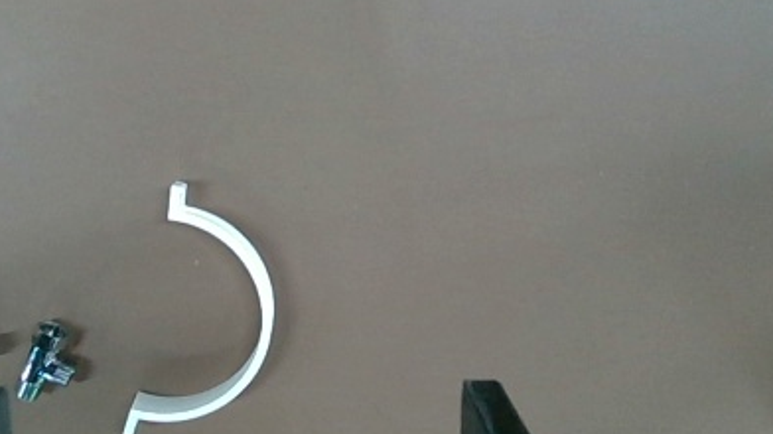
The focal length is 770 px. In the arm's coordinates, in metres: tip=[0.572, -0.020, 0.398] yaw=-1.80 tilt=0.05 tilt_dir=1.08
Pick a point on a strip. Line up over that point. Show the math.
Strip: pixel (267, 314)
Going straight down, the gripper lands at: (301, 154)
Offset right in the picture ≈ -0.027 m
Offset up in the picture ≈ -0.117 m
Picture right, in the arm's axes = (cos(yaw), sin(yaw)) = (cos(-1.80), sin(-1.80)) = (-0.227, -0.974)
Picture up, in the arm's axes = (-sin(yaw), cos(yaw)) = (0.974, -0.227)
Move = offset right × picture right + offset up × picture up = -0.027 × (-0.227, -0.974) + (-0.117) × (0.974, -0.227) = (-0.108, 0.053) m
Goal = tip + move = (0.572, -0.020) + (-0.108, 0.053) = (0.464, 0.033) m
Distance to move = √((-0.108)² + 0.053²) = 0.120 m
Lined up already (within 0.02 m)? 0.120 ≥ 0.02, so no
